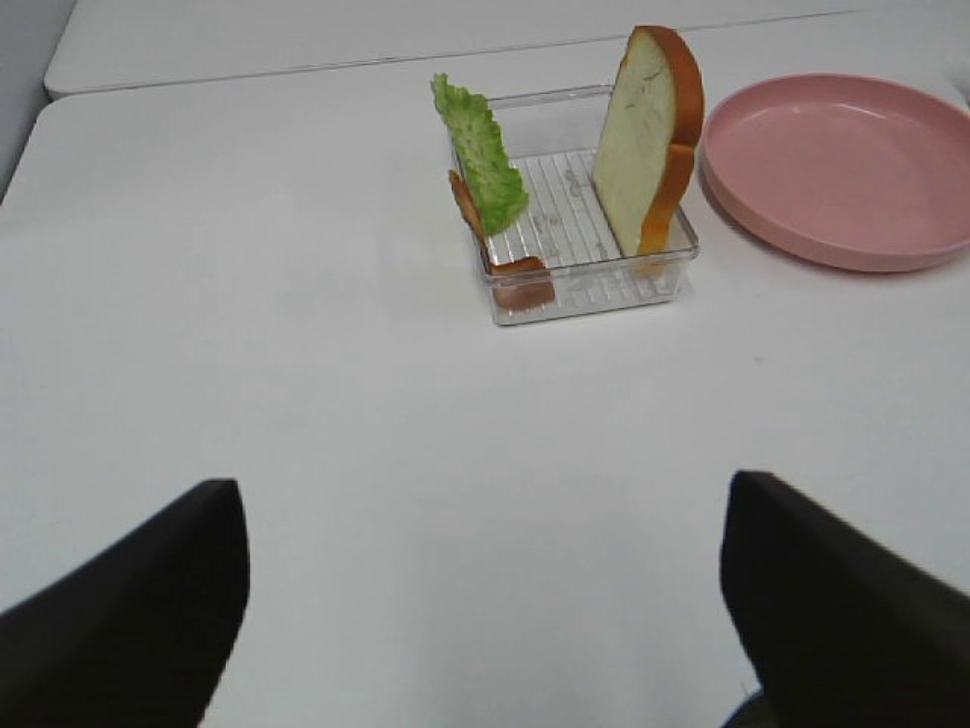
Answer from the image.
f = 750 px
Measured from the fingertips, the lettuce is forty-one centimetres away.
